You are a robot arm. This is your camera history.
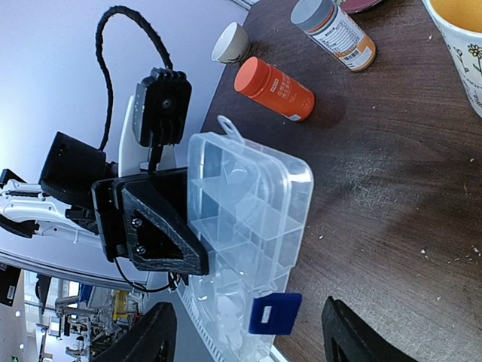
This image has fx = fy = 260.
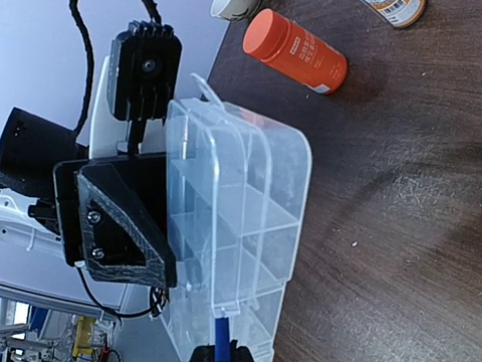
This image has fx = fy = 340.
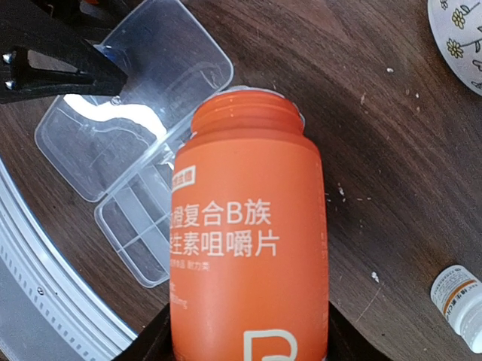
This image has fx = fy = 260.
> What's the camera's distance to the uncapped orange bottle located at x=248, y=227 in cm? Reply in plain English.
6.0 cm.
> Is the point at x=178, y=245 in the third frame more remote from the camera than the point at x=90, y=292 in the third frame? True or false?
false
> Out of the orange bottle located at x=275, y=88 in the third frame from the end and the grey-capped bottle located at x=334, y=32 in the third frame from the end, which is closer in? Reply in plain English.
The grey-capped bottle is the nearer one.
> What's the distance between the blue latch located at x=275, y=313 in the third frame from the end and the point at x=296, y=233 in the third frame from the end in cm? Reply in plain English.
That's roughly 3.7 cm.
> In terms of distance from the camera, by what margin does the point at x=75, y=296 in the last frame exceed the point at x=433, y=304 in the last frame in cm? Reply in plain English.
The point at x=75, y=296 in the last frame sits 5.9 cm further back.
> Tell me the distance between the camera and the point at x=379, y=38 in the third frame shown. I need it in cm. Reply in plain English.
Looks like 11.6 cm.
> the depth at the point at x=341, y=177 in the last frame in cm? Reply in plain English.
Maybe 13.4 cm.
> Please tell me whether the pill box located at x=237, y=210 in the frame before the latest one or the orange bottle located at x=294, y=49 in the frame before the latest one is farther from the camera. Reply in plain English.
Farther: the orange bottle
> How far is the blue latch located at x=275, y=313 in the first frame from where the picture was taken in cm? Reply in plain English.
That's 9.9 cm.
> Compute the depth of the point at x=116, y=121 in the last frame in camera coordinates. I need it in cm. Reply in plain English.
Somewhere near 15.3 cm.
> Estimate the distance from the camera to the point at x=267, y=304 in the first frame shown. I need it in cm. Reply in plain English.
Maybe 9.8 cm.
